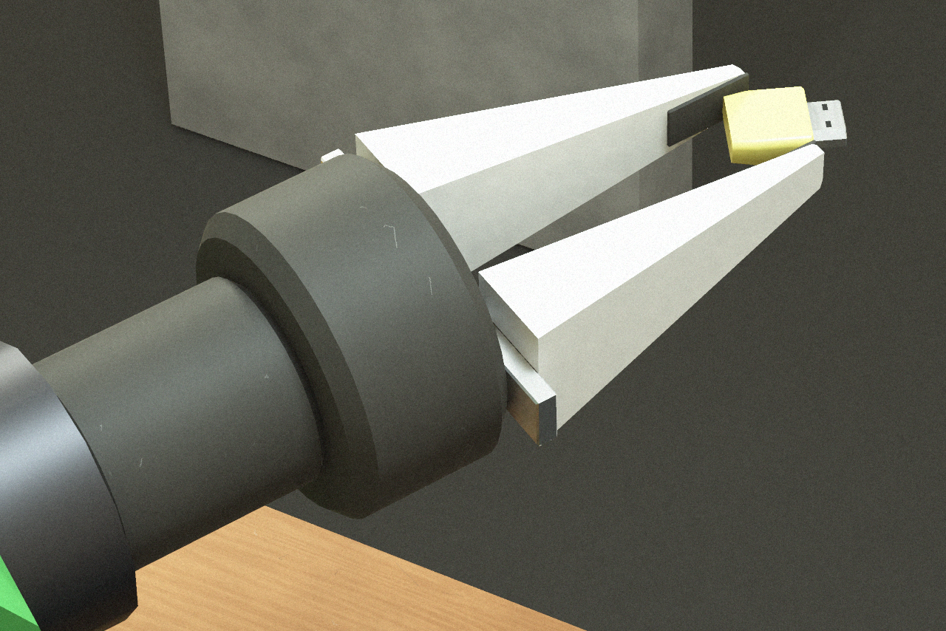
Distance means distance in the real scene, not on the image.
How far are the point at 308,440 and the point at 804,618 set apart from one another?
120.4 centimetres

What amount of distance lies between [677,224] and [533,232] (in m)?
0.051

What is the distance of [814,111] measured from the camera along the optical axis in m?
1.029

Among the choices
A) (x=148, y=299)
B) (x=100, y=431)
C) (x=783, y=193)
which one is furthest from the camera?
(x=148, y=299)

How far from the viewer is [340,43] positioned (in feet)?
7.731

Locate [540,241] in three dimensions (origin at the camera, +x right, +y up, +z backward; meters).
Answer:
(0.040, 0.044, -2.364)

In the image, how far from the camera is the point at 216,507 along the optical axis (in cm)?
95.0

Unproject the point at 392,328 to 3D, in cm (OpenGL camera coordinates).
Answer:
(-1.9, -0.3, -94.4)

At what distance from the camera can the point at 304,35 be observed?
2.368 metres

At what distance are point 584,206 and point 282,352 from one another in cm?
138.5

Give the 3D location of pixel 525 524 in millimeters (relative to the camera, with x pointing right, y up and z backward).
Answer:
(28, -114, -2195)

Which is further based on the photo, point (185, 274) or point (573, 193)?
point (185, 274)

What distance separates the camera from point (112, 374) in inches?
37.03

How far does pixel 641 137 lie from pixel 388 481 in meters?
0.125

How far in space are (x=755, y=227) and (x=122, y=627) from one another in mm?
292

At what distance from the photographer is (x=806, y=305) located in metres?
2.330

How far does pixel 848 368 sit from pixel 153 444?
1.381 meters

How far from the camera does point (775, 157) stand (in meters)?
1.022

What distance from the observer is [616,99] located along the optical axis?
3.349 feet

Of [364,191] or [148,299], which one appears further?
[148,299]

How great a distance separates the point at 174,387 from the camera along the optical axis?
940 mm

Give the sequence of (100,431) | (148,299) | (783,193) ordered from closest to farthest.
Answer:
(100,431) → (783,193) → (148,299)
